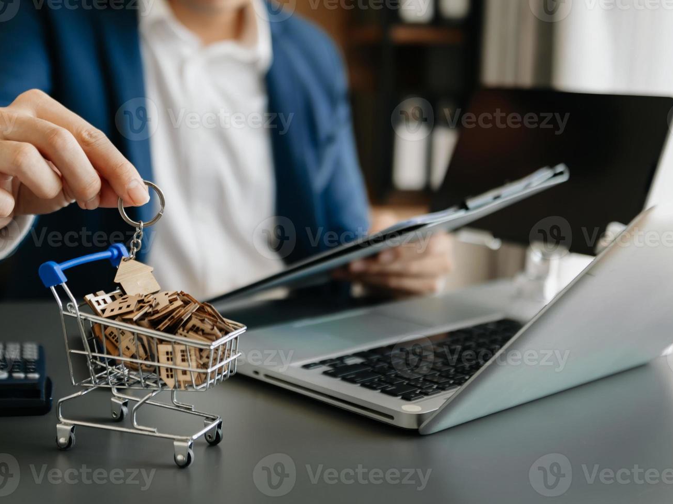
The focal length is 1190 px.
Measured across, the wire cart basket comes to 8.6 cm.
Based on the photo, the length of the wire cart basket is estimated at 14.1 cm.
Of the clipboard seen at (408, 231) and the wire cart basket, the camera is farther from the clipboard.
From where the picture was taken, the laptop keyboard is about 83.5 cm away.
